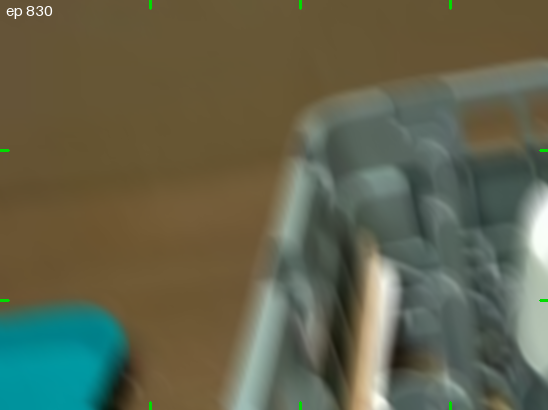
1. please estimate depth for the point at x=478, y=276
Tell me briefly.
Roughly 433 millimetres.
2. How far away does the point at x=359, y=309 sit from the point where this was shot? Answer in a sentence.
The depth is 391 millimetres.
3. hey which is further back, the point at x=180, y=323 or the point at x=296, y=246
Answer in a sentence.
I'd go with the point at x=180, y=323.
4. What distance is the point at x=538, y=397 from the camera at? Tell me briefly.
Roughly 342 millimetres from the viewpoint.
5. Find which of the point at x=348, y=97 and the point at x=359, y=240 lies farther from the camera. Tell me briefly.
Probably the point at x=348, y=97.
